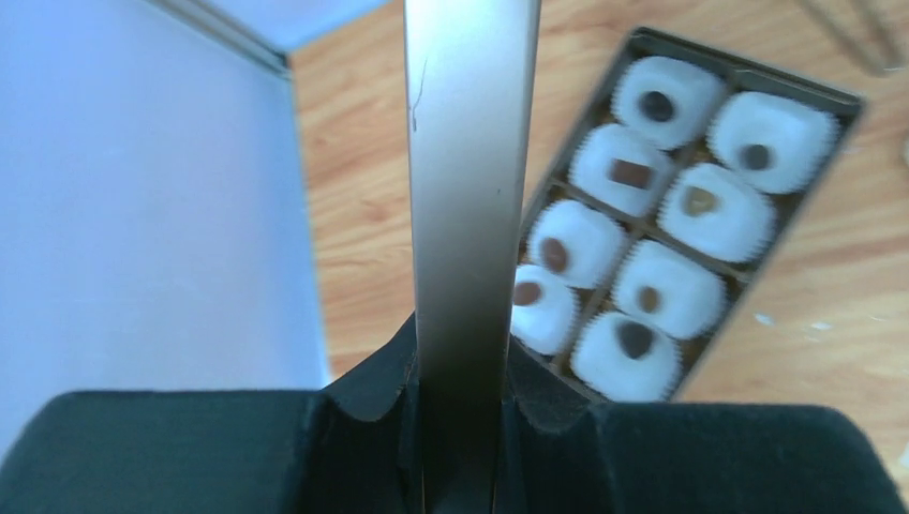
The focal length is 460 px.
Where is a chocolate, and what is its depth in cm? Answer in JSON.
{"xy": [629, 174], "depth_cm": 44.8}
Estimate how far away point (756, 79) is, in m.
0.387
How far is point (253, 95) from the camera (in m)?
0.641
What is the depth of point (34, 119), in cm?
39.8
